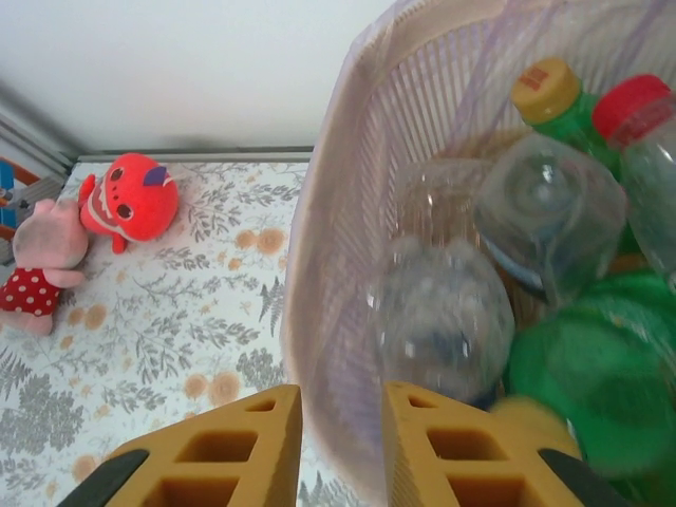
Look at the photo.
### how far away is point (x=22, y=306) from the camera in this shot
59.1cm

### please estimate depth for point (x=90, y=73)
60.9cm

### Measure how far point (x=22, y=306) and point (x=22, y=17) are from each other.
38.9cm

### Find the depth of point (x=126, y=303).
60.0cm

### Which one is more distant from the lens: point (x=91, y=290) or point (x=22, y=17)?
point (x=91, y=290)

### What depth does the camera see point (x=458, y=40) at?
21.7cm

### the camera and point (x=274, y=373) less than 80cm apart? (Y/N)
Y

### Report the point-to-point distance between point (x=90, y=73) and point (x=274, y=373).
51.6cm

